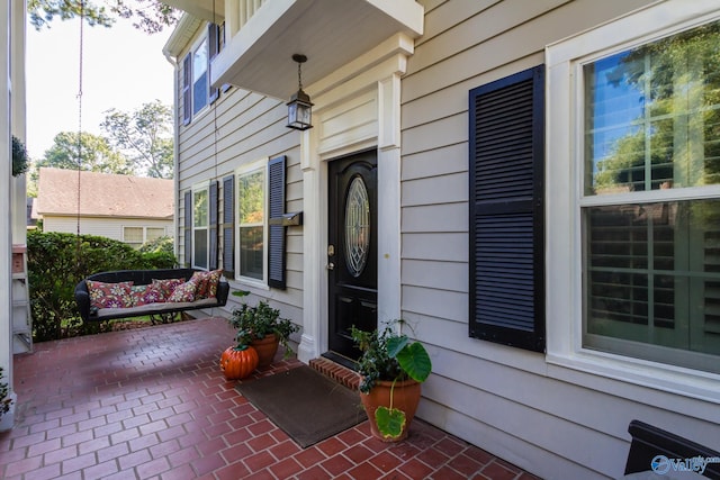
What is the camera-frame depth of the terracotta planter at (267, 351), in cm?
326.2
